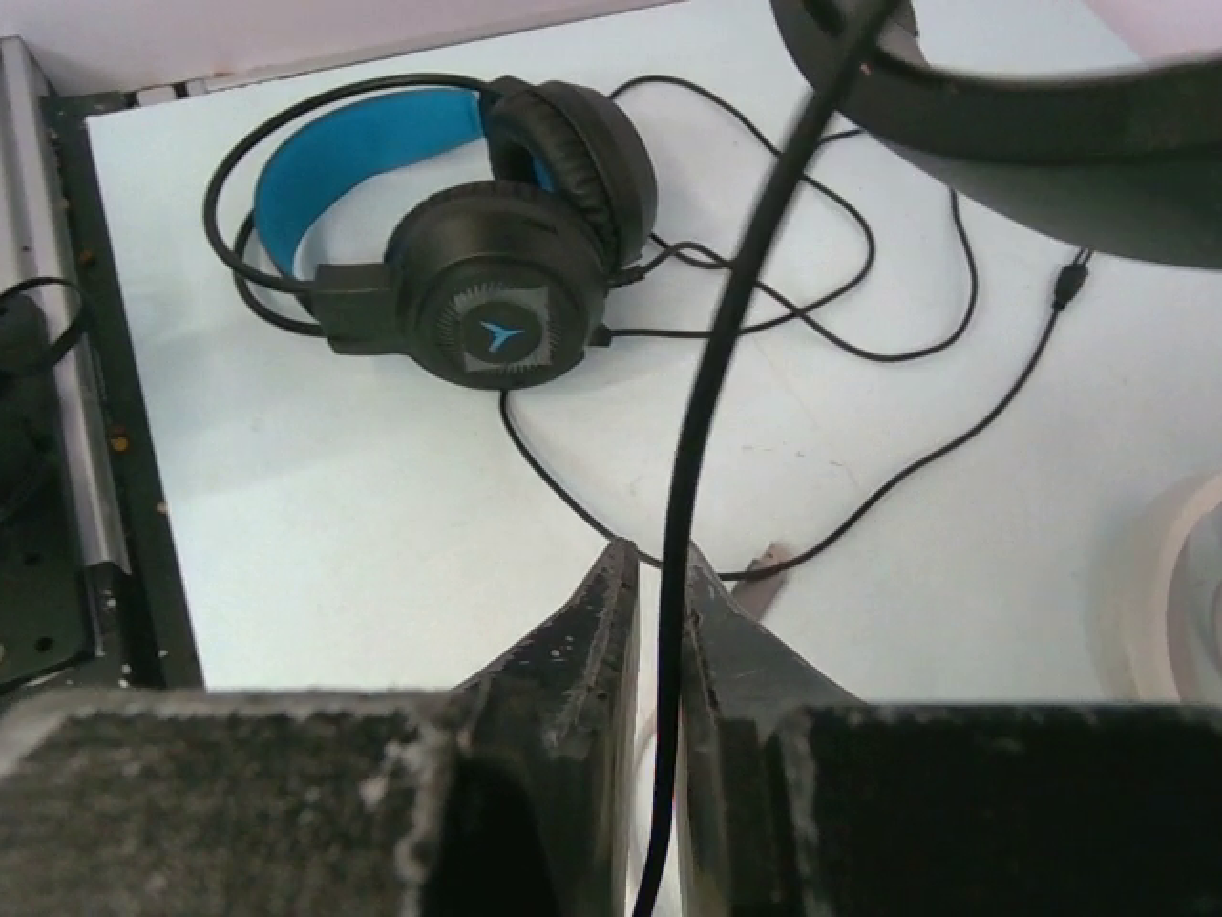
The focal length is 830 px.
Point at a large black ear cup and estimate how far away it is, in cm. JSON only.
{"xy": [564, 138], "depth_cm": 37.5}
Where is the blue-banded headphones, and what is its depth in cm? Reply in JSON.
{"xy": [480, 297], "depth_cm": 34.9}
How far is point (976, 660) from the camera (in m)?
0.378
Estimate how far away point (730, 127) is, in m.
0.528
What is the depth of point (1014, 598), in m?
0.395
